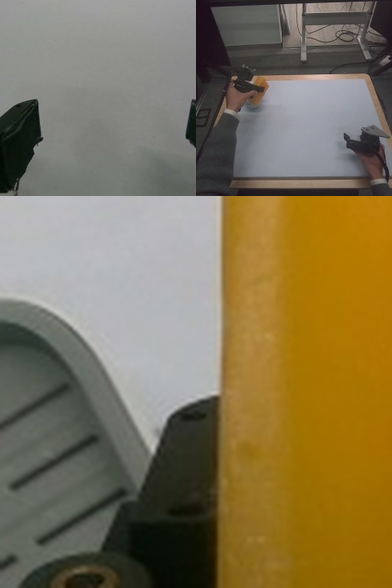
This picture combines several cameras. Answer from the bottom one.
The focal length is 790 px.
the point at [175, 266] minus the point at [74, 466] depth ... 71 mm
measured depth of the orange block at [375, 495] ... 71 mm
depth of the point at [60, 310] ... 265 mm
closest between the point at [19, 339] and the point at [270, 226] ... The point at [270, 226]
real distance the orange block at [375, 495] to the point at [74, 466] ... 139 mm
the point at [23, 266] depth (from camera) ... 273 mm
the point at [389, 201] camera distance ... 79 mm
